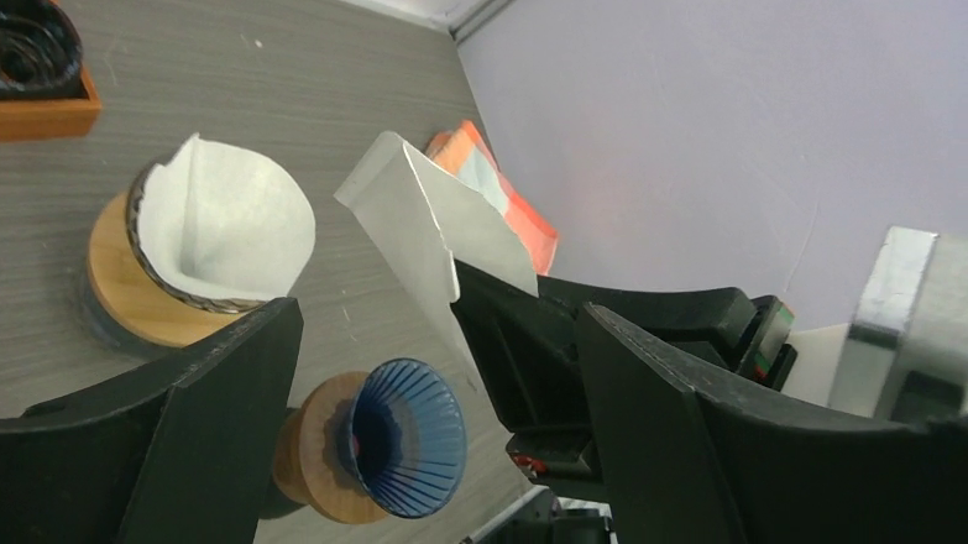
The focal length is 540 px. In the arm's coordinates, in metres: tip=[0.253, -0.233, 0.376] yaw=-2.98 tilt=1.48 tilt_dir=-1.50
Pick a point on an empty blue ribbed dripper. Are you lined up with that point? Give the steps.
Empty blue ribbed dripper: pixel (402, 439)
Spot straight below the gripper: (89, 477)
Gap right in the image ≈ 0.153 m
Gap up in the image ≈ 0.025 m
Image right, in the arm's axes = (cos(yaw), sin(yaw)) = (cos(-2.98), sin(-2.98)) = (-0.987, -0.161)
Image up, in the arm's axes = (-sin(yaw), cos(yaw)) = (0.161, -0.987)
Move = gap right · image right + gap up · image up = 0.153 · (-0.987, -0.161) + 0.025 · (0.161, -0.987) = (-0.147, -0.049) m
Goal = tip + move = (0.253, -0.233) + (-0.147, -0.049) = (0.106, -0.282) m
Distance to move = √((-0.147)² + (-0.049)²) = 0.155 m
Lined up (within 0.02 m)? 0.155 ≥ 0.02, so no
